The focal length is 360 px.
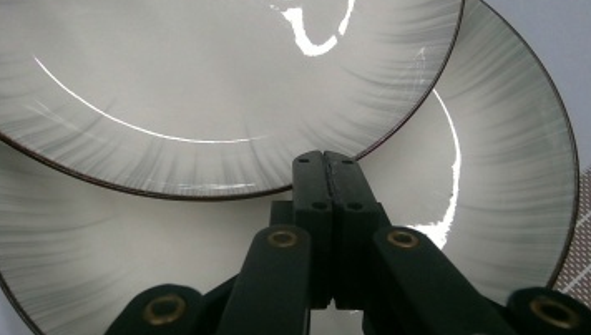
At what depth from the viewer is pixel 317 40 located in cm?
15.9

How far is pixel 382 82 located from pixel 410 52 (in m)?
0.02

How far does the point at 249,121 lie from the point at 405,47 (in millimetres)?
72

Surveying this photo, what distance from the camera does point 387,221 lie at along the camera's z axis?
0.08m

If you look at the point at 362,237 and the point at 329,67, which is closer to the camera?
the point at 362,237

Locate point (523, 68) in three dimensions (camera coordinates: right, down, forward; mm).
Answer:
(81, -35, 129)

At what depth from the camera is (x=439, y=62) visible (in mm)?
145

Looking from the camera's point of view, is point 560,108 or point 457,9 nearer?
point 560,108

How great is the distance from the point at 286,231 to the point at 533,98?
105mm

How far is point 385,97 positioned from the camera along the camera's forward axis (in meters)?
0.14

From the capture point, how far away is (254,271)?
6.2 centimetres

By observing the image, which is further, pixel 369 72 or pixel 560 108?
pixel 369 72

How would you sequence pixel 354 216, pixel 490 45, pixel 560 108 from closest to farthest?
pixel 354 216 < pixel 560 108 < pixel 490 45

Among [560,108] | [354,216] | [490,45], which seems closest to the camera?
[354,216]

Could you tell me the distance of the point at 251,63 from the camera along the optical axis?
0.498 feet

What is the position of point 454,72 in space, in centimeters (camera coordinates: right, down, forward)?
(6.4, -3.8, 14.6)

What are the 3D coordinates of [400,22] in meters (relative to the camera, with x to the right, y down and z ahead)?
(0.044, -0.061, 0.153)

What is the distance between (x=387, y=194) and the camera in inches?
5.26

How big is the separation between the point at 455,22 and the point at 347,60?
4.4cm

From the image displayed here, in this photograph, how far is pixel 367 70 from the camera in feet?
0.48

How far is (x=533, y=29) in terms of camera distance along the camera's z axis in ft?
0.62

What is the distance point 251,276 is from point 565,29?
0.22 metres
